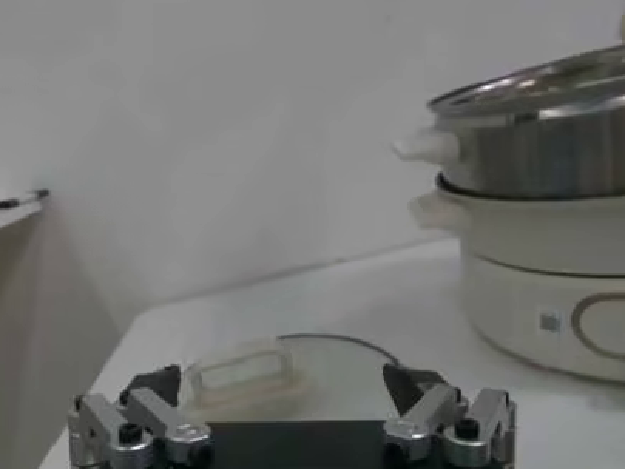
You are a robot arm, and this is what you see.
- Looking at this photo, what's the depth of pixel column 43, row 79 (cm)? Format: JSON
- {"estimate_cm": 69.5}
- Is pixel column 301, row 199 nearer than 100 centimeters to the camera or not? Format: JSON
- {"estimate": true}
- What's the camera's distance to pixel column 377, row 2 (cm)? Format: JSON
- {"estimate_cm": 70.4}
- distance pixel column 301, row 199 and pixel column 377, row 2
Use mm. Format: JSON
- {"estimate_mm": 285}
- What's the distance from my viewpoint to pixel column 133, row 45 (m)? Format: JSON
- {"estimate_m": 0.694}
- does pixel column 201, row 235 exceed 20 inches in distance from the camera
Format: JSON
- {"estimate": true}
